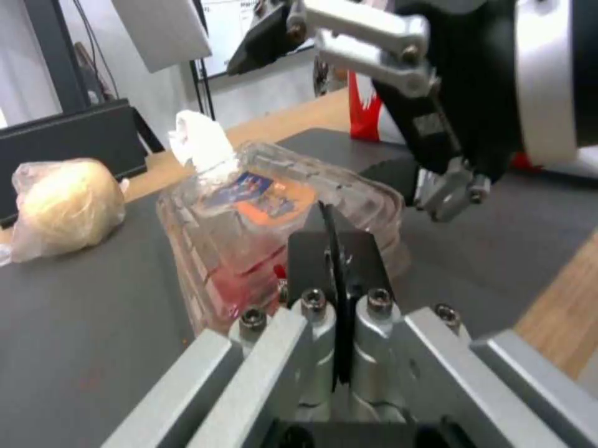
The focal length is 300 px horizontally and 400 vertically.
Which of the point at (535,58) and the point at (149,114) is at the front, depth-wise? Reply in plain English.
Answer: The point at (535,58) is nearer.
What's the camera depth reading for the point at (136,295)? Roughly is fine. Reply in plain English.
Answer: It's roughly 21 cm from the lens.
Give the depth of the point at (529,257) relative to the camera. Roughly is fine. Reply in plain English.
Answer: Approximately 16 cm.
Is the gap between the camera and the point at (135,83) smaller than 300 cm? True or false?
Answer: true
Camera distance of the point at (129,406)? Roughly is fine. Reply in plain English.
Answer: It's about 14 cm away.
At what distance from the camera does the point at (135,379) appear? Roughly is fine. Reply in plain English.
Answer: 15 cm.
